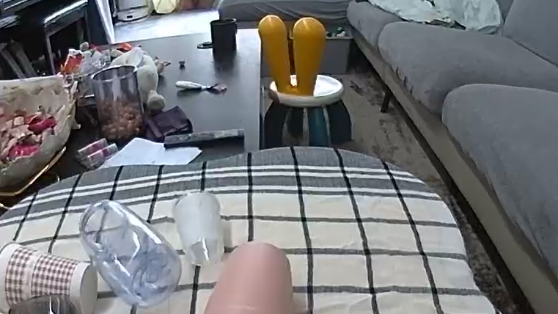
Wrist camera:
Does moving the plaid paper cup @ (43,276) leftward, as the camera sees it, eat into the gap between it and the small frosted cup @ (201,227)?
no
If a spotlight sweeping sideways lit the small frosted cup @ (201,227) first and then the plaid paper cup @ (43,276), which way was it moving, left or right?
left
